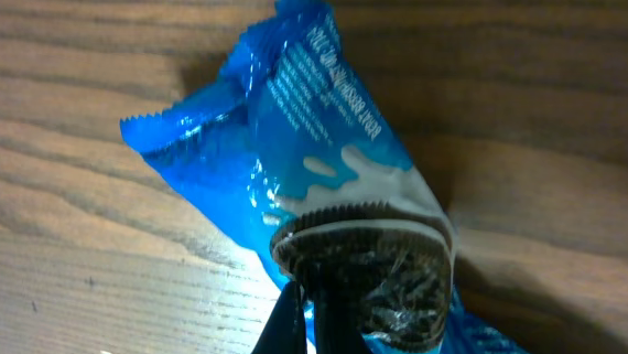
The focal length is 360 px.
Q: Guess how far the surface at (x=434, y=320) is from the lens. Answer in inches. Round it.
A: 3 in
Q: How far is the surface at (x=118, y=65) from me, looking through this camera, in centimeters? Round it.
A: 11 cm
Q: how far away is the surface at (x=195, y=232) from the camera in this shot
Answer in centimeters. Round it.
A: 12 cm
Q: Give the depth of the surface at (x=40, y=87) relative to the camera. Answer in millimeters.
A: 116 mm
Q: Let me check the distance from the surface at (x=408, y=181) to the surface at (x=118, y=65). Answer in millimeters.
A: 94 mm
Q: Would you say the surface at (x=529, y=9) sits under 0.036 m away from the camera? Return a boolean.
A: False
